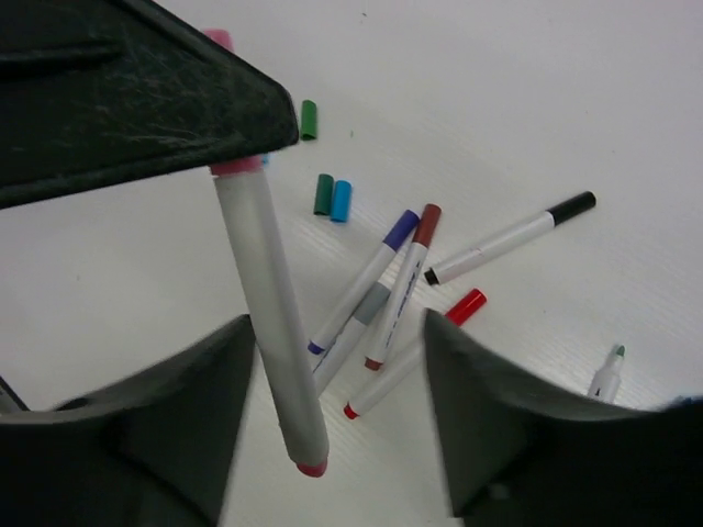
sensor-to-surface at (188,174) distance - 0.365 meters
lens-to-surface at (582,399) distance - 0.078 meters
the surface at (576,152) depth (from camera) - 0.297 meters
farther from camera (the surface at (550,281) vs the surface at (199,348)) - the surface at (550,281)
nearer item, the surface at (165,217) vs the surface at (290,307) - the surface at (290,307)
